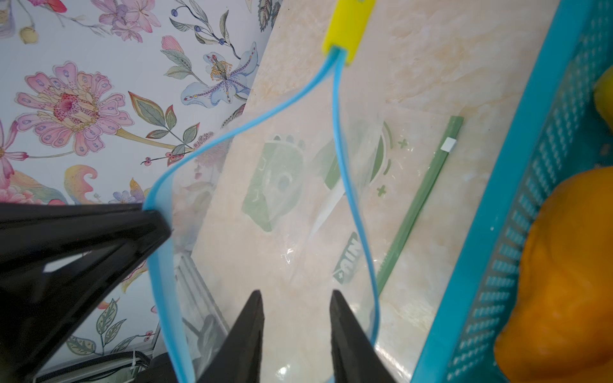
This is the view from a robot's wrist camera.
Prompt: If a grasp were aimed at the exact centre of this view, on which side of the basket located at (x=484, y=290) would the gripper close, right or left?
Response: left

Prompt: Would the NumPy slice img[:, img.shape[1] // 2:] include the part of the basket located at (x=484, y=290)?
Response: yes

